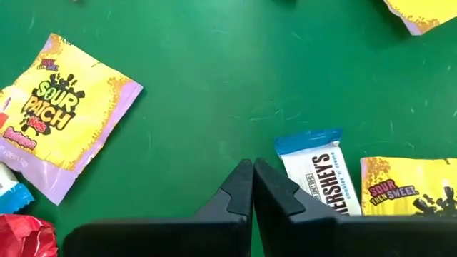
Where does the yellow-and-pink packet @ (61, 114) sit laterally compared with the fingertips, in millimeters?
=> Left: 119 mm.
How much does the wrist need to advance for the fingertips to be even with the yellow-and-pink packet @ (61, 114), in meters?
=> 0.044 m.
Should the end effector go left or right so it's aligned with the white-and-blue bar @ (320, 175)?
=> Right.
